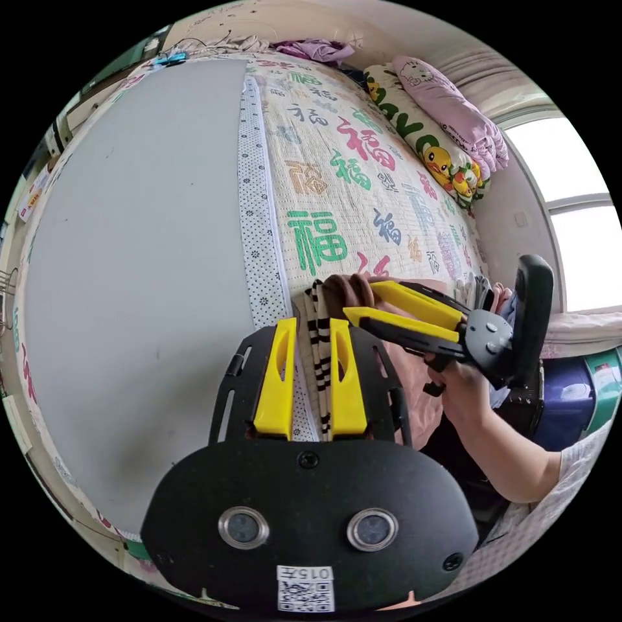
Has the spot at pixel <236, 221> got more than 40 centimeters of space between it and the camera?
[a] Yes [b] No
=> b
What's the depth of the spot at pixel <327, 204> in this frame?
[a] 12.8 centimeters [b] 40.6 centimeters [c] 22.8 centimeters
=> c
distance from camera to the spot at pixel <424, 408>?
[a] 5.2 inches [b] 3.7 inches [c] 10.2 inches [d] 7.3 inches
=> c
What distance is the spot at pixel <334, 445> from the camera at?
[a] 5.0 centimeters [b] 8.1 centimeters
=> a
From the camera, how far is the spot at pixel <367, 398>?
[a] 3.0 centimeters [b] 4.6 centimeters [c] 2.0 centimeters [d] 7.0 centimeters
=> d
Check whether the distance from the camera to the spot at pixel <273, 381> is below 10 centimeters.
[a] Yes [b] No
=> a
